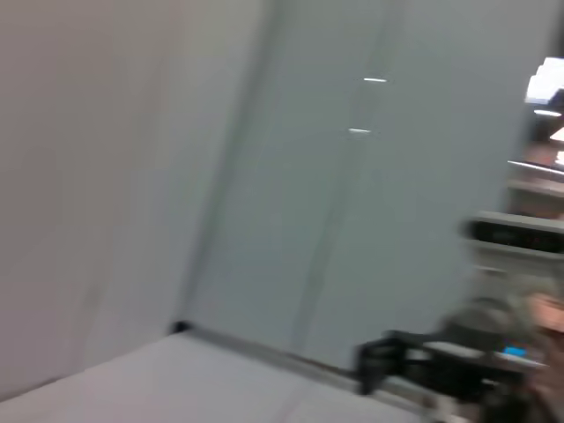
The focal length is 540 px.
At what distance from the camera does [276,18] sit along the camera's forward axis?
4.614 feet

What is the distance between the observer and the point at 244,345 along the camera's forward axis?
4.723 ft

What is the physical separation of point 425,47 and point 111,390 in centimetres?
103.1

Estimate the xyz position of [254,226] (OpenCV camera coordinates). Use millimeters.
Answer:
(-58, 32, 1421)

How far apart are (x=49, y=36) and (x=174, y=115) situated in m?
0.37

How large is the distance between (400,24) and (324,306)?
0.72 metres

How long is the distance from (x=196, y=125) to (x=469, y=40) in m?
0.67

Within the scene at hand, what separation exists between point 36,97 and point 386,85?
2.698 ft

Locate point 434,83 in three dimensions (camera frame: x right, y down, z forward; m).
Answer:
(0.375, -0.311, 1.284)

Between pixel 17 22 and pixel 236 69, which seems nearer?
pixel 17 22

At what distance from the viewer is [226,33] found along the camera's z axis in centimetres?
123.3

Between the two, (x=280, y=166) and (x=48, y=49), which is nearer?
(x=48, y=49)

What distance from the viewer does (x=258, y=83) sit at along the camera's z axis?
55.86 inches

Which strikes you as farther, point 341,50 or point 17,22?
point 341,50

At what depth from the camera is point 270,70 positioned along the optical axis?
1409 mm

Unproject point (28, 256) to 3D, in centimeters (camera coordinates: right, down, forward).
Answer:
(-40.2, 7.0, 88.1)

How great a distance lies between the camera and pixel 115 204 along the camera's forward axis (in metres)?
1.04

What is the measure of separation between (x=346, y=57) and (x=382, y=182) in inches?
12.87

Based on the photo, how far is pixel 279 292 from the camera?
1.40 m

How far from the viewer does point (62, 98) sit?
840mm

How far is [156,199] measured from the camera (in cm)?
117.2
